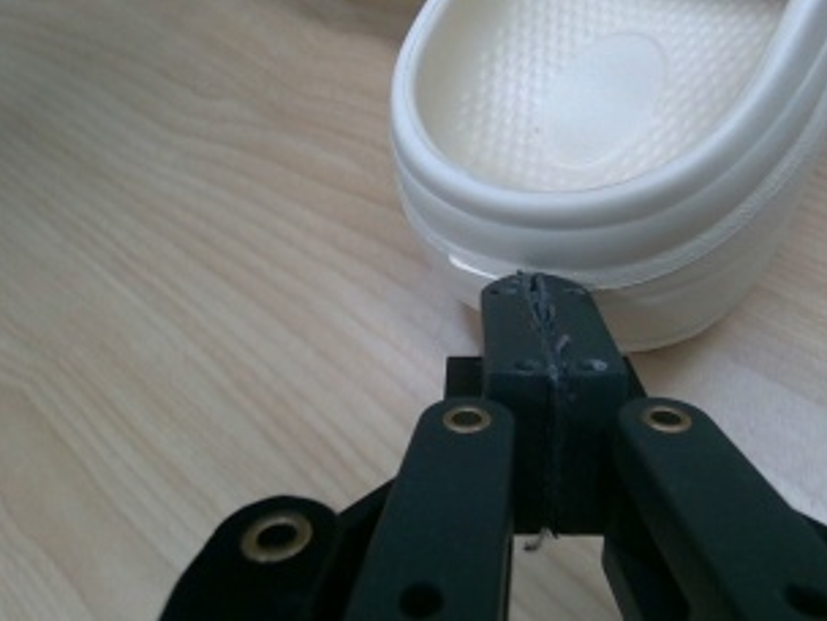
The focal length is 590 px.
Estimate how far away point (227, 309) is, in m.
0.181
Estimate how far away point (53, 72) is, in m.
0.266
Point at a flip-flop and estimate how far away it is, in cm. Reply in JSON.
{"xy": [618, 96], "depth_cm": 13.2}
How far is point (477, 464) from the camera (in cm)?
6.4
